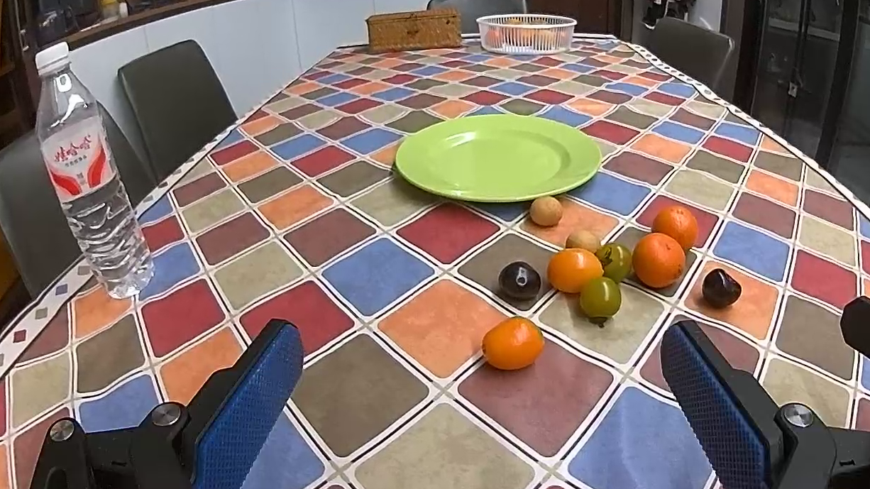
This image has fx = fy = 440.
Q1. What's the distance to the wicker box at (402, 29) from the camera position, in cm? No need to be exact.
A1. Close to 110 cm.

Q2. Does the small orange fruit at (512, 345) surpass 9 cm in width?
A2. No.

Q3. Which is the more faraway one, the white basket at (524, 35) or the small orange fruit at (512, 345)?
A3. The white basket is farther.

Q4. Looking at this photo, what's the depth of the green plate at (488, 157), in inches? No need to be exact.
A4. It's roughly 19 in from the lens.

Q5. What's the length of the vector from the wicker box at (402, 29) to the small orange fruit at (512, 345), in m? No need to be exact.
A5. About 1.04 m apart.

